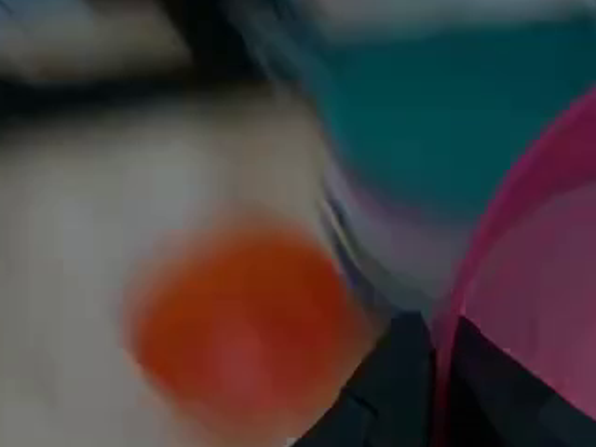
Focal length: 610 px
Depth estimate for the spot at (265, 252), please. (in millimetres)
395
Compute the depth of the spot at (28, 34) in camera coordinates. (in millimetres)
581
What depth does the camera see the spot at (54, 332) at, in millimetres?
376
Depth check: is the spot at (492, 25) in front of the spot at (429, 203) from the camera's point of view? Answer yes or no.
No
depth from camera for the spot at (278, 270)
(in millimetres)
384
does the camera sit more than 100 millimeters from the spot at (408, 181)
Answer yes or no.
Yes
